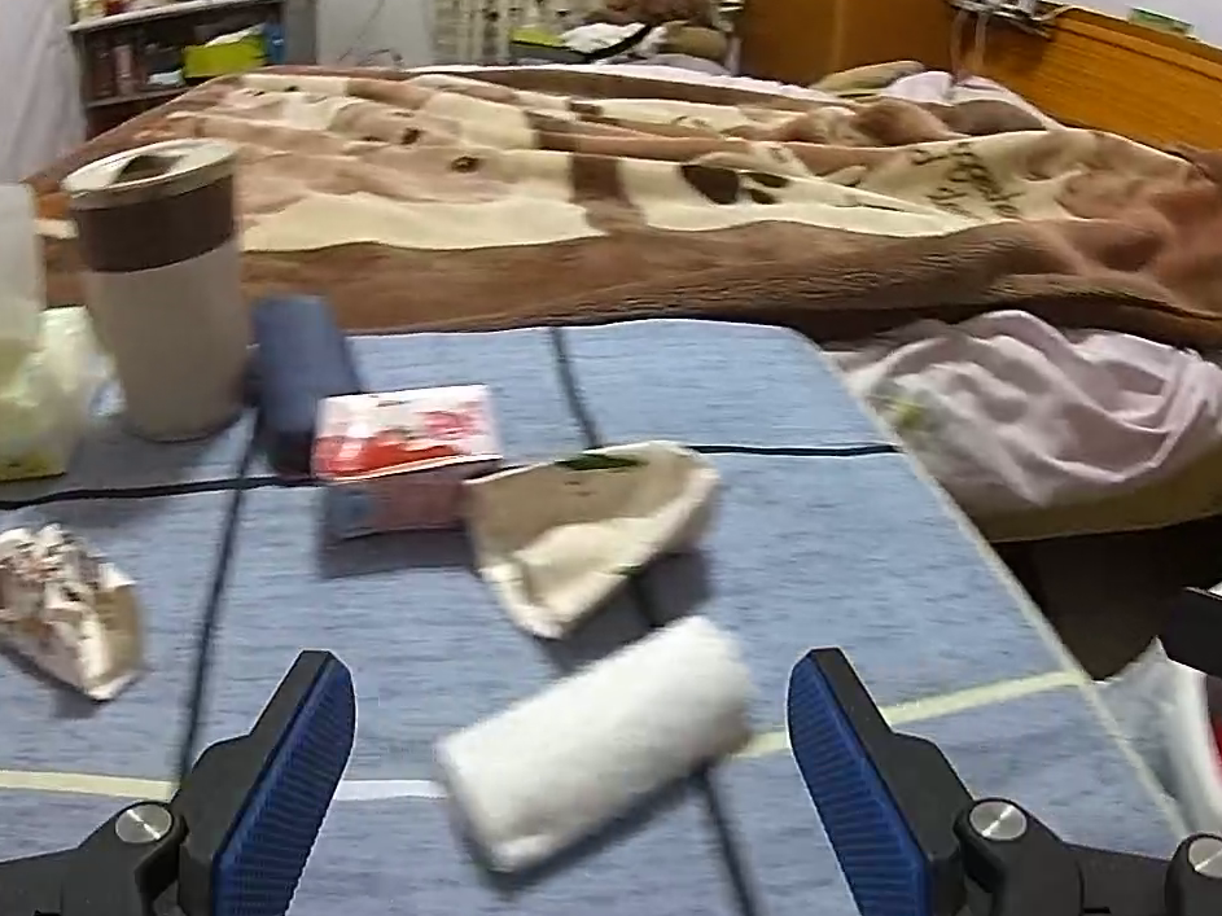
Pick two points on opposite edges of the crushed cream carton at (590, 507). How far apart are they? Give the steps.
Actual size ≈ 8.9 cm
Edge pixels: (488, 584), (675, 445)
Size in the image = sqrt((675 - 488)^2 + (584 - 445)^2) = 233 px
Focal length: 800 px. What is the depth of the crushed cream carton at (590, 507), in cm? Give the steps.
Distance = focal length * actual size / size in the image = 800 * 8.9 / 233 = 30.6 cm
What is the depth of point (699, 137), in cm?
102.4
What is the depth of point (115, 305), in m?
0.32
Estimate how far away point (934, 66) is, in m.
1.83
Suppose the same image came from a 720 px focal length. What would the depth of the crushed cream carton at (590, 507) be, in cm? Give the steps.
Distance = focal length * actual size / size in the image = 720 * 8.9 / 233 = 27.5 cm
